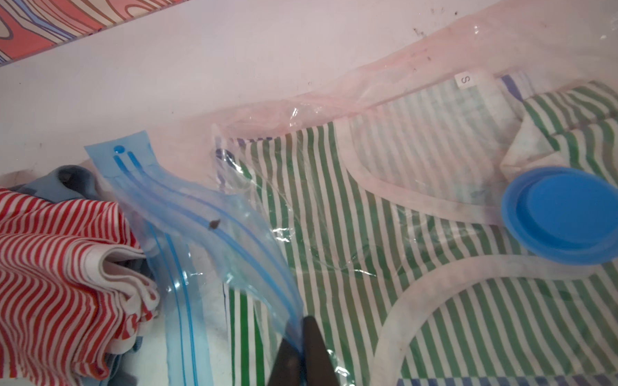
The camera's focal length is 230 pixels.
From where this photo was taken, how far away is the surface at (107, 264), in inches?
Approx. 7 in
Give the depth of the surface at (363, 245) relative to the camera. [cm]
Approx. 19 cm
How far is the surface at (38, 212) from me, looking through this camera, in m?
Approx. 0.20 m
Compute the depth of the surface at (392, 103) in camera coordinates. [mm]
Approx. 223 mm
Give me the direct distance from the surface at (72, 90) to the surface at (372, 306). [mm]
Approx. 459 mm
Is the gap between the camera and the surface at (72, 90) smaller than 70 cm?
Yes
